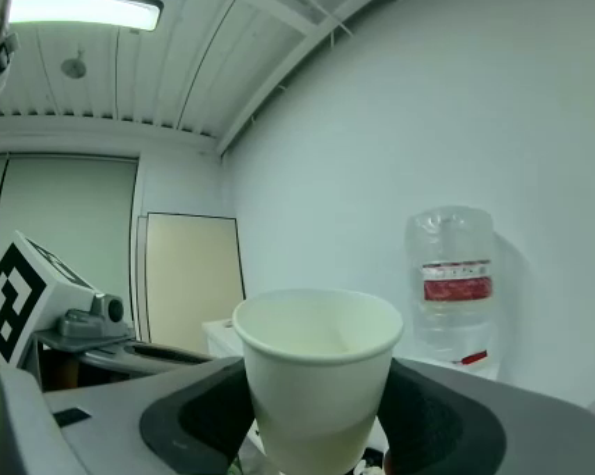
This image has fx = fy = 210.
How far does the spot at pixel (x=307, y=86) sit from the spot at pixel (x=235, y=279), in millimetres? 1783 millimetres
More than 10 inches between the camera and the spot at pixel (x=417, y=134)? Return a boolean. True
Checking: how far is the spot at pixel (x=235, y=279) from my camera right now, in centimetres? 199.7 centimetres from the camera.
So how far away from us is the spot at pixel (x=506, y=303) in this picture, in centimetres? I'd estimate 47.6 centimetres.
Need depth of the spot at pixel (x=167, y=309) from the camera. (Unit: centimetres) It's about 156.5 centimetres away.
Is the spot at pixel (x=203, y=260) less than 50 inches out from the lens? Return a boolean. False
